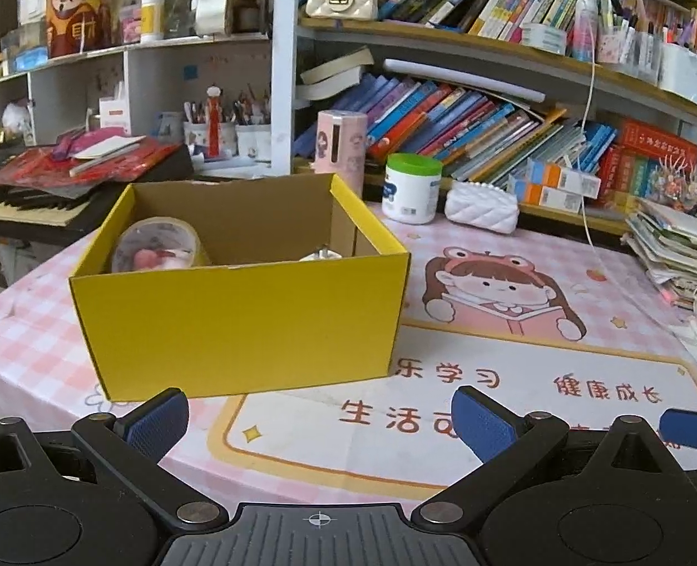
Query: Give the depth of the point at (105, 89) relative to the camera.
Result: 1.070 metres
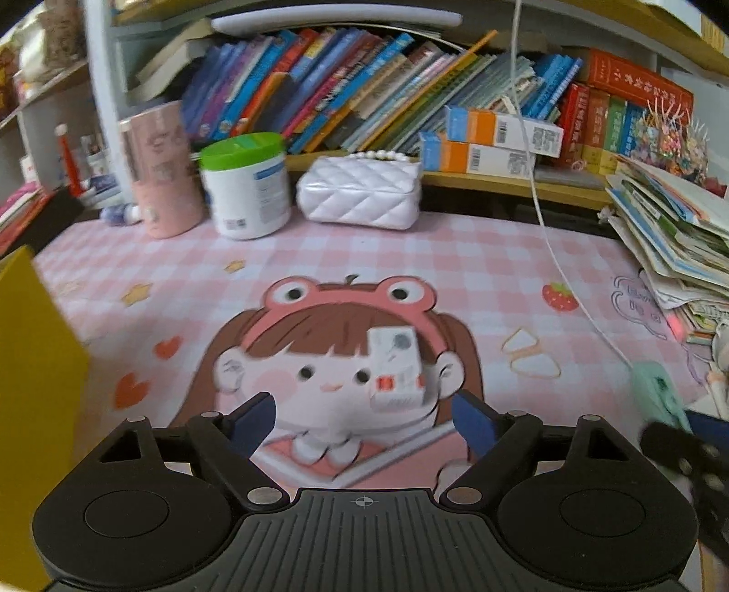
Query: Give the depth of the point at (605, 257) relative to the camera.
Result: 0.333 metres
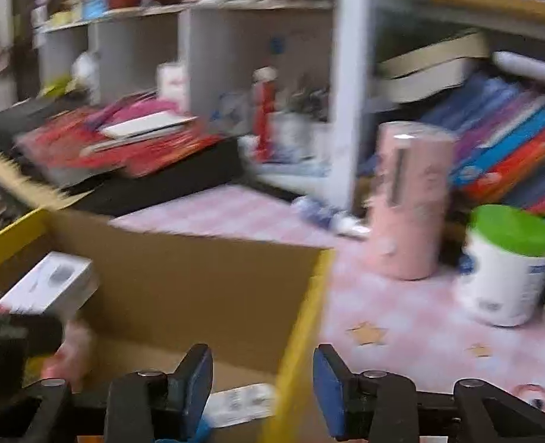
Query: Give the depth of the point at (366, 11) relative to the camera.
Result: 0.513 metres
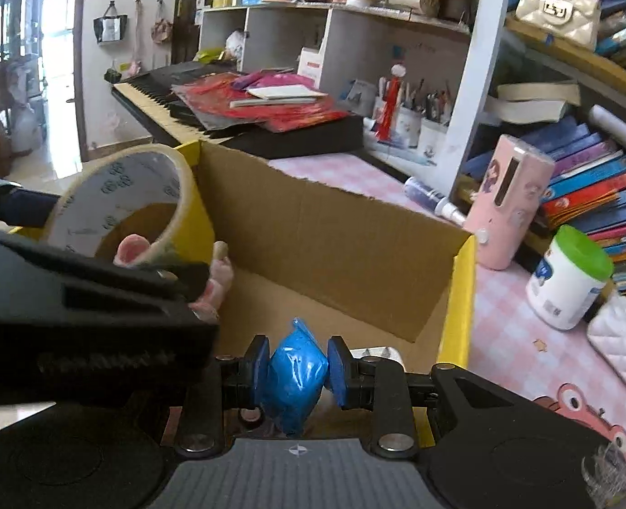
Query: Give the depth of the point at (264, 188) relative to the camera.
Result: 0.276 metres
